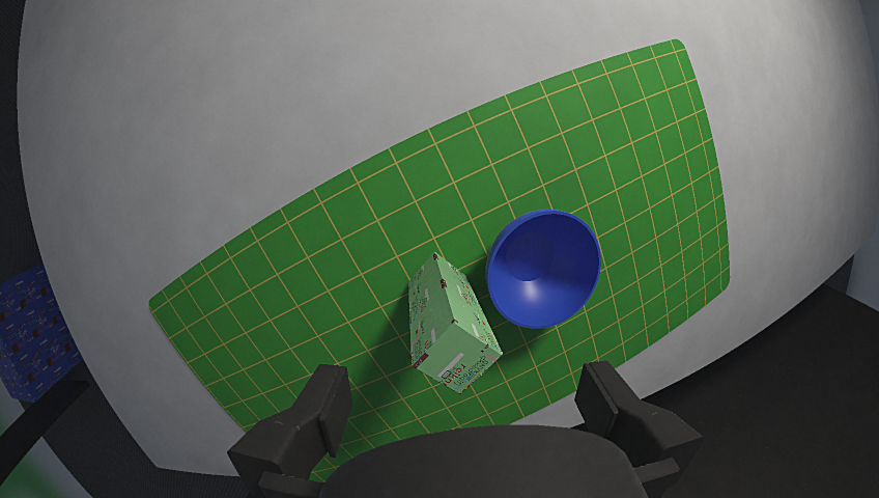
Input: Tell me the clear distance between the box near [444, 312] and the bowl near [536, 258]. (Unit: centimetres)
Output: 1.1 centimeters
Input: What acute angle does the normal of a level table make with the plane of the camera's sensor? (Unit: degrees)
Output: 73 degrees
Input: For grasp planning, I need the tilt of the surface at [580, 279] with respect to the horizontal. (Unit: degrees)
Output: 70 degrees
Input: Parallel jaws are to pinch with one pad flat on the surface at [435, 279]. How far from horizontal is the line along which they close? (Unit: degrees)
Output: 0 degrees
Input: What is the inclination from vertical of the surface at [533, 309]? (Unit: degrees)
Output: 27 degrees
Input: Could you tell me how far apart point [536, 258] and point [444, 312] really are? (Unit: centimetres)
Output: 13.8 centimeters
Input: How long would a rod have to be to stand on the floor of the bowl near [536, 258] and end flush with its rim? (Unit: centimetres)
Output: 4.1 centimeters
